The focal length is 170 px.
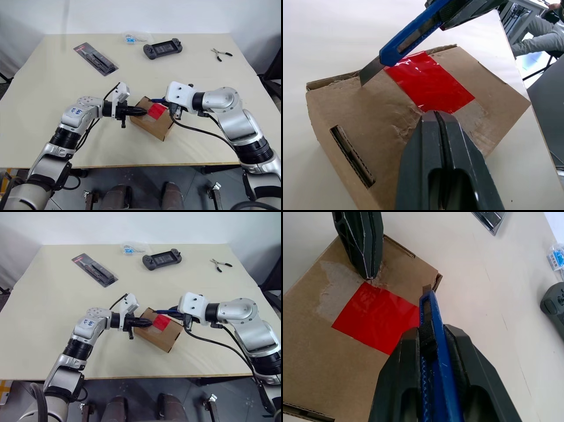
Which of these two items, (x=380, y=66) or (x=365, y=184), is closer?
(x=365, y=184)

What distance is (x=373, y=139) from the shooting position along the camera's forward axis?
0.09 meters

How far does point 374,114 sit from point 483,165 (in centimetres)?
6.6

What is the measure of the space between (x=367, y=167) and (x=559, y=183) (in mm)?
183

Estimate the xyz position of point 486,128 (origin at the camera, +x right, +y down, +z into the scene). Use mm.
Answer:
(45, 16, 121)

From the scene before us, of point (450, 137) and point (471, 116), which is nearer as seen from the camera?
point (450, 137)

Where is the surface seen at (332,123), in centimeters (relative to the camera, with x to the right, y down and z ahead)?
(-4.9, 0.9, 9.1)

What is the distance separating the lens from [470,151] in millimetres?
64

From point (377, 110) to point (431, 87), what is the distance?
4.6 cm

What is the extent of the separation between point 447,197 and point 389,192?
0.03 meters

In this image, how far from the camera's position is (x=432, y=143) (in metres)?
0.07

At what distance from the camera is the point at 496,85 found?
0.16 metres

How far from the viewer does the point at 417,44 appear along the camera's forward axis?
0.379ft

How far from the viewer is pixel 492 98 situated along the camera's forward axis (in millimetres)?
144

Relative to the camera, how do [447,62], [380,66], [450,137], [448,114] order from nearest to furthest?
[450,137] → [448,114] → [380,66] → [447,62]

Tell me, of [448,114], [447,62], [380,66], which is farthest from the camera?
[447,62]

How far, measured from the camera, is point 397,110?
0.11 meters

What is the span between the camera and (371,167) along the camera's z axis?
0.08 m

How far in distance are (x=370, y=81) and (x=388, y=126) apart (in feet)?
0.12

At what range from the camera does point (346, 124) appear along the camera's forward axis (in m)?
0.09

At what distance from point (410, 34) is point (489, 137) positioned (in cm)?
8.5

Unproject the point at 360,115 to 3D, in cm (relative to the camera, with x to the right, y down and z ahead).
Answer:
(-3.6, 0.6, 9.8)

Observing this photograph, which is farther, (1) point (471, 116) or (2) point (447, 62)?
(2) point (447, 62)
